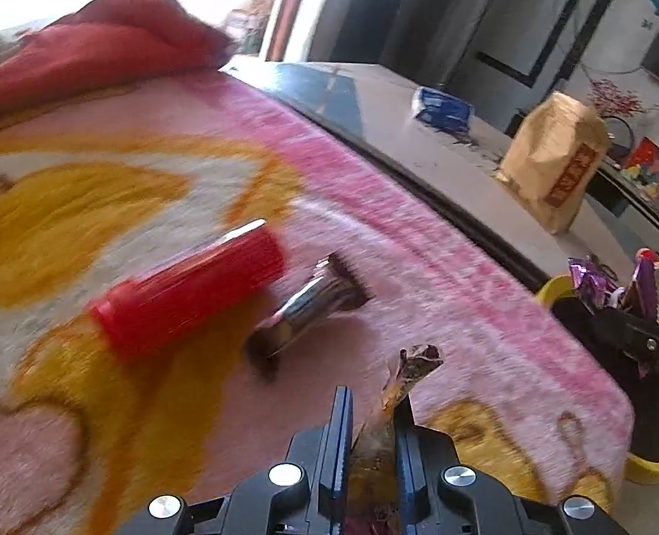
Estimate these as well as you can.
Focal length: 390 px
Operator: i need the depth for the point at x=313, y=94
Robot: 88.3 cm
Operator: Work out how far the point at x=545, y=485 is from the camera's viewpoint.
Robot: 14.9 cm
Operator: Can you tell how far the red tube is from the camera?
Robot: 15.2 cm
